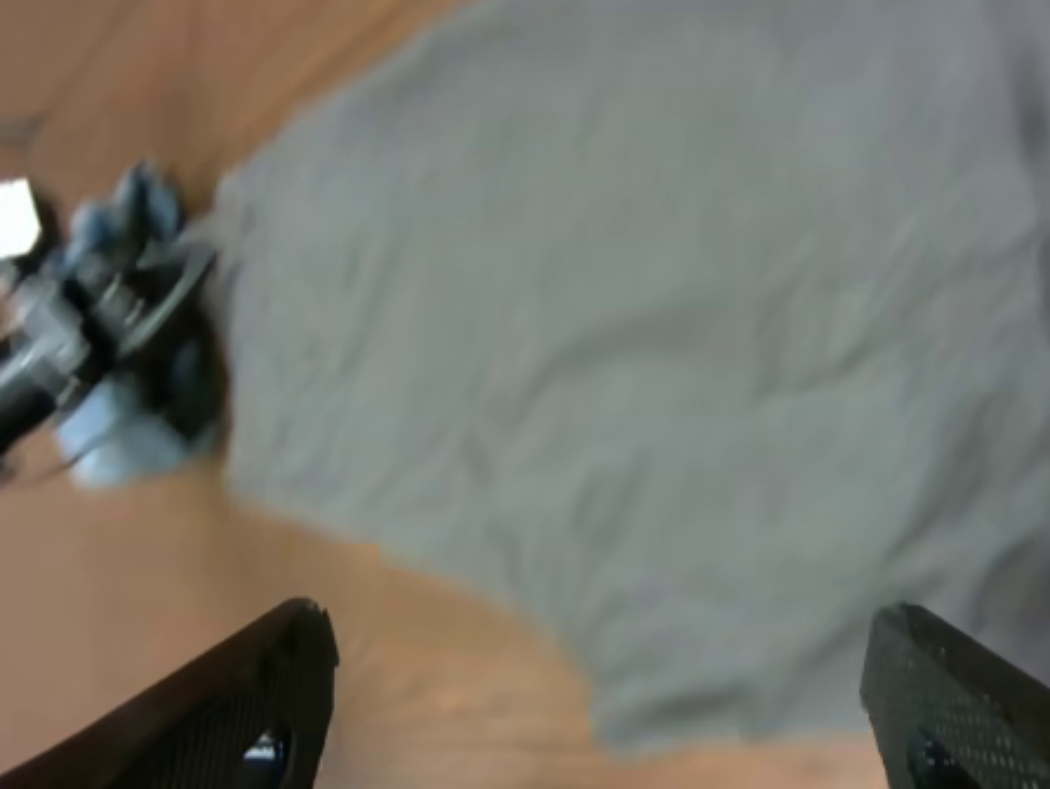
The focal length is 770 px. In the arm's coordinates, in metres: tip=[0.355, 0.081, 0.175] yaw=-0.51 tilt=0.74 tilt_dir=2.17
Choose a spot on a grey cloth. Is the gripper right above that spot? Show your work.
Grey cloth: pixel (655, 255)
Going straight down, the gripper lands at: (980, 418)
Offset right in the image ≈ -0.127 m
Offset up in the image ≈ 0.051 m
Image right, in the arm's axes = (cos(yaw), sin(yaw)) = (cos(-0.51), sin(-0.51)) = (0.873, -0.488)
Image up, in the arm's axes = (-sin(yaw), cos(yaw)) = (0.488, 0.873)
Move = offset right × image right + offset up × image up = -0.127 × (0.873, -0.488) + 0.051 × (0.488, 0.873) = (-0.086, 0.106) m
New position = tip + move = (0.355, 0.081) + (-0.086, 0.106) = (0.269, 0.187) m
Distance to move = √((-0.086)² + 0.106²) = 0.136 m
Lined up (within 0.02 m)? 0.136 ≥ 0.02, so no
